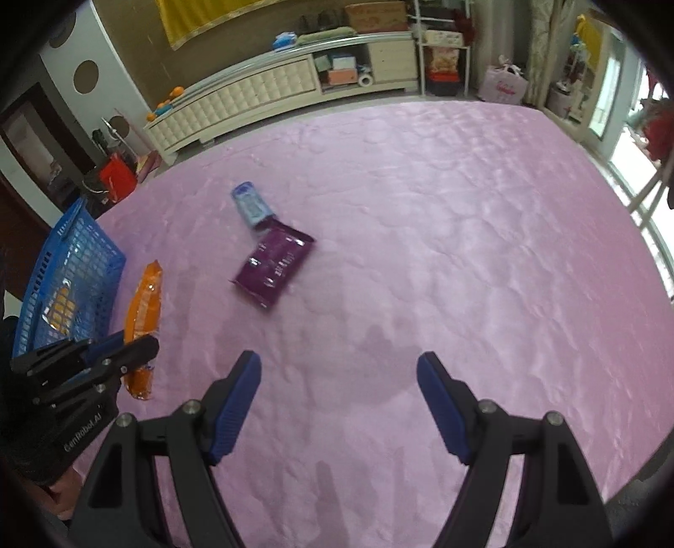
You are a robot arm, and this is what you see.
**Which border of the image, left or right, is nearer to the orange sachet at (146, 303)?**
left

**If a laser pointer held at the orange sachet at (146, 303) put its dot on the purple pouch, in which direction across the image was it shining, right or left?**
right

